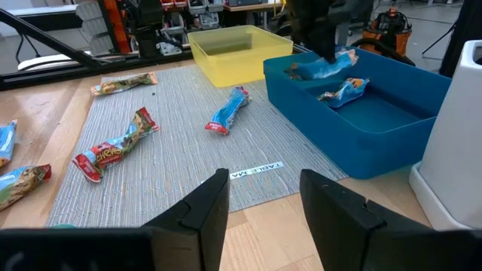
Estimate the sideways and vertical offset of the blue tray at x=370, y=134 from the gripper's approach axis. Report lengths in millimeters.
Right by 109 mm / down by 21 mm.
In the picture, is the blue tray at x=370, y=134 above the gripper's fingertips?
Yes.
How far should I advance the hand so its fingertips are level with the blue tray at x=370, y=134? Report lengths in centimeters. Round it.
12 cm.
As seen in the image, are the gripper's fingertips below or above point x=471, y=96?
Below.
